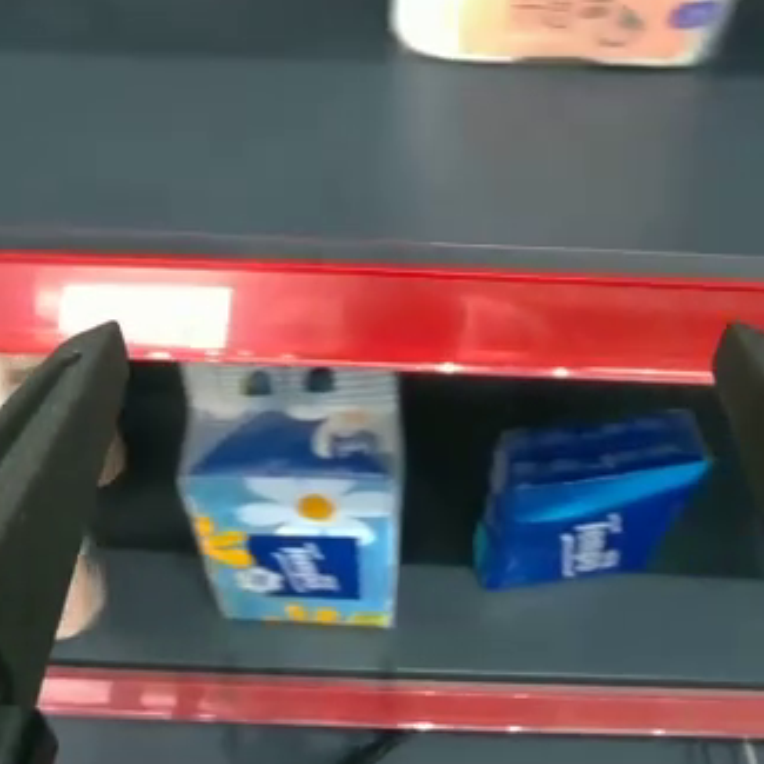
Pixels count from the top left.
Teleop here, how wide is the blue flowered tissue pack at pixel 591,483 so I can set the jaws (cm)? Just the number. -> 14.4
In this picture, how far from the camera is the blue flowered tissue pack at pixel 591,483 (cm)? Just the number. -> 51.4
